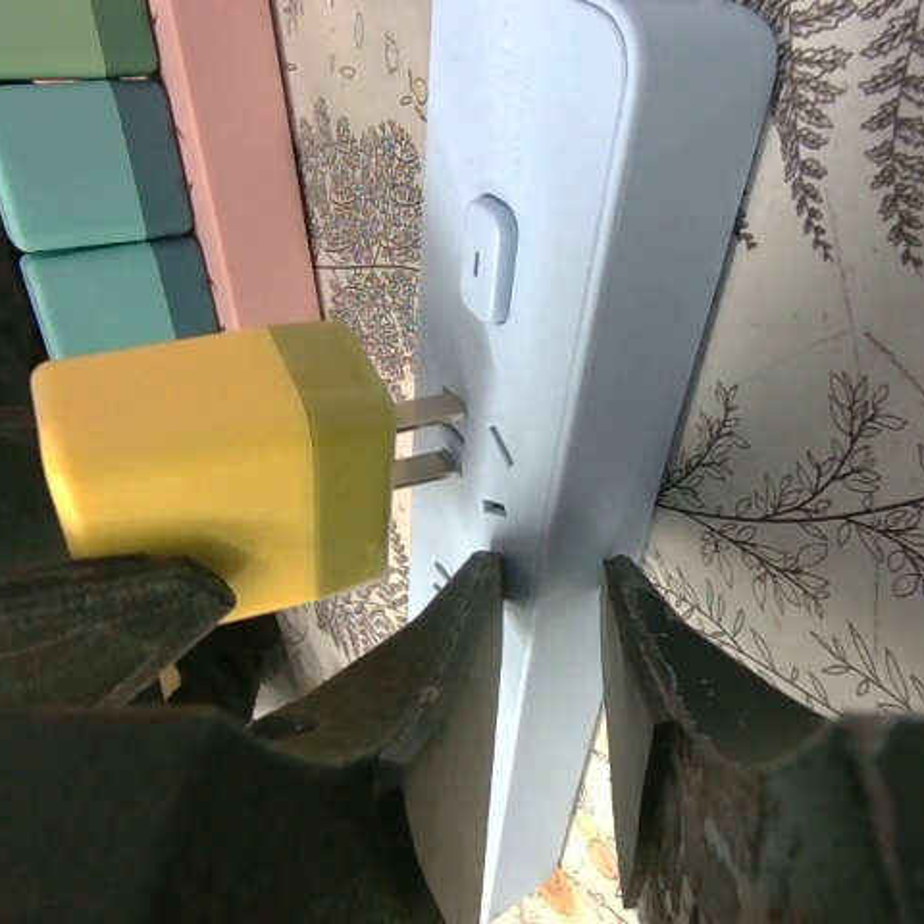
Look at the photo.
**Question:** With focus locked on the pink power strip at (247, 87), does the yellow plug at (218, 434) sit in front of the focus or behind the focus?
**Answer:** In front of the focus.

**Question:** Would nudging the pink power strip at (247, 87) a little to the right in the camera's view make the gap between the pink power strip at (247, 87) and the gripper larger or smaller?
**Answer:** Smaller.

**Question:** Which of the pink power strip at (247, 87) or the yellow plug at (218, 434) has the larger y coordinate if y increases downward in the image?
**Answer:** The yellow plug.

